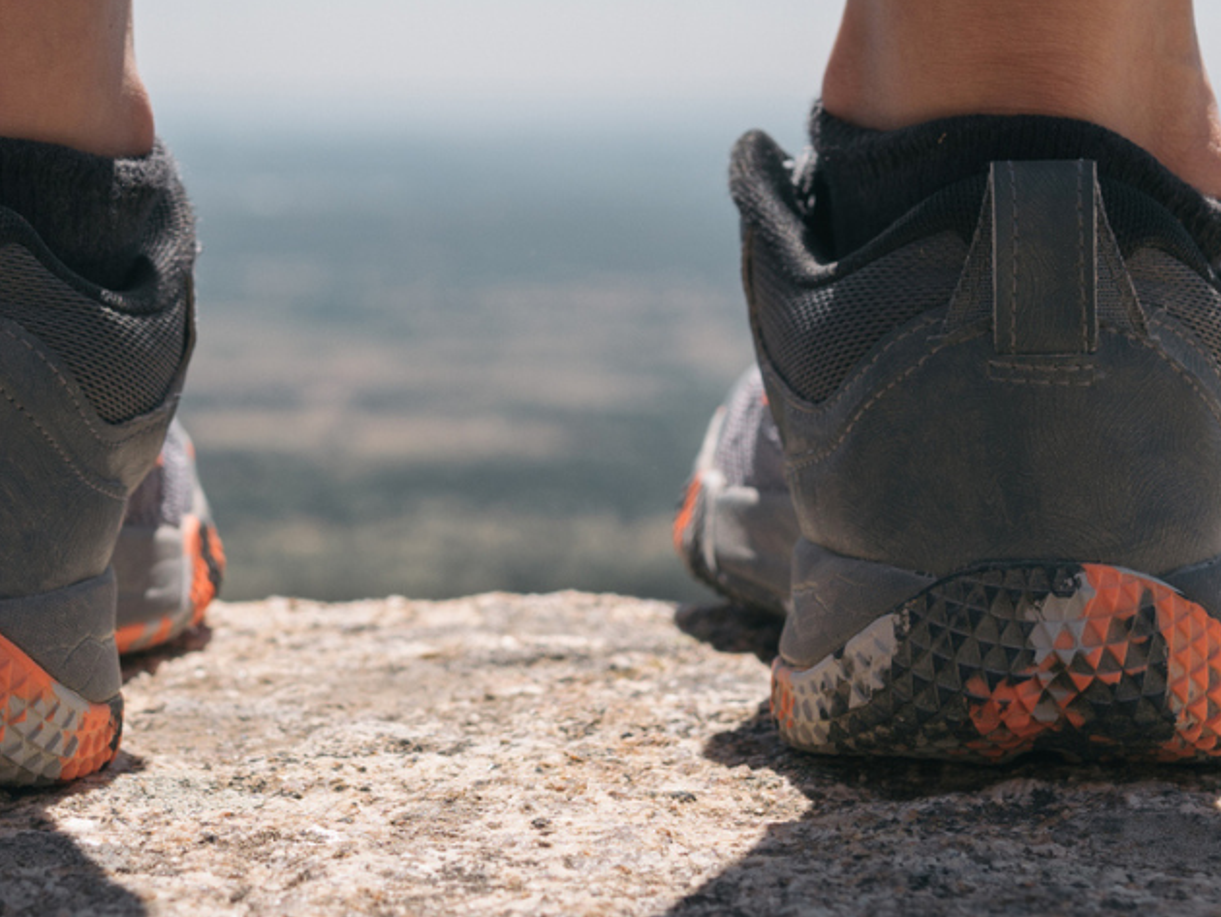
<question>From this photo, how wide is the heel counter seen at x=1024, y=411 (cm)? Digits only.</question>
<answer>6</answer>
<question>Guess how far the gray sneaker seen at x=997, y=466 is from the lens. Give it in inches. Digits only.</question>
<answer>12</answer>
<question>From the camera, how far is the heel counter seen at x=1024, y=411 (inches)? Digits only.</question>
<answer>12</answer>
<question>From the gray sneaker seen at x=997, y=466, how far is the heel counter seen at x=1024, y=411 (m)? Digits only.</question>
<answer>0.01</answer>
